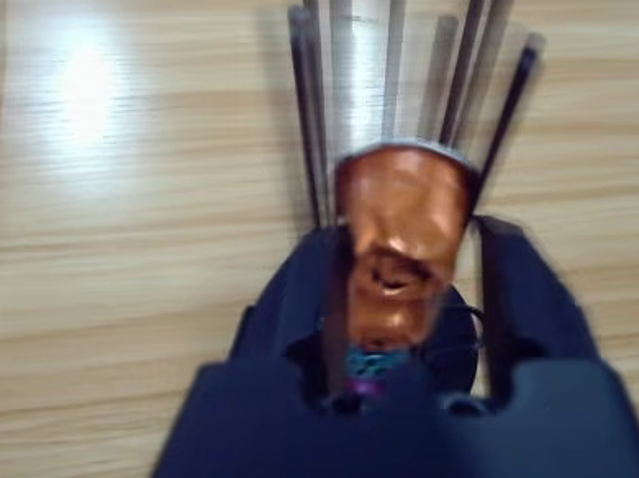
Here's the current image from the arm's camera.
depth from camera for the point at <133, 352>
approximately 26.2cm
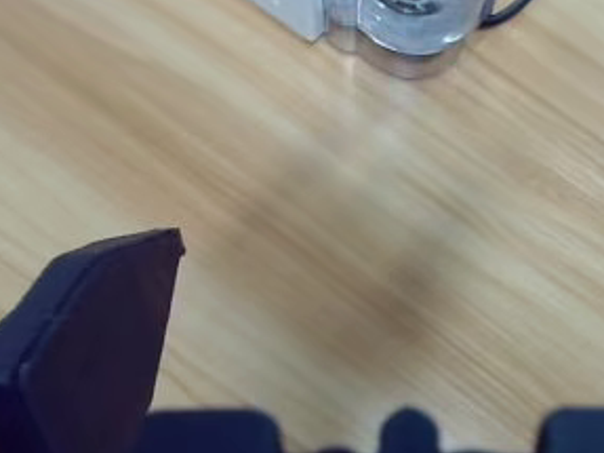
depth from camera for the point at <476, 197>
approximately 32.3cm
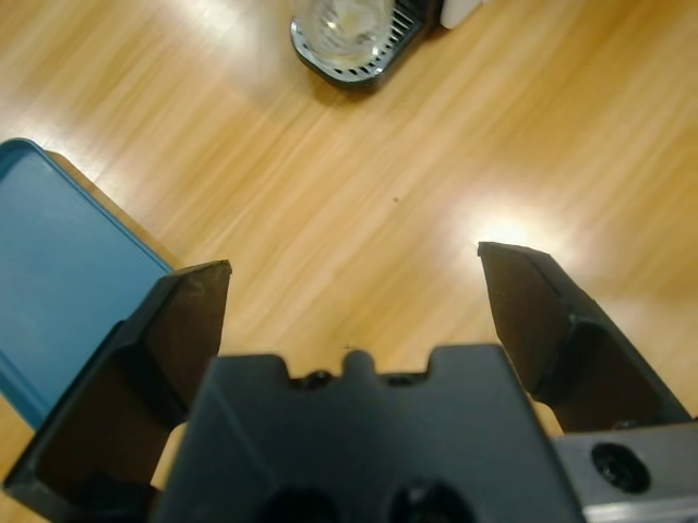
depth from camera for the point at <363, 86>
approximately 24.5cm
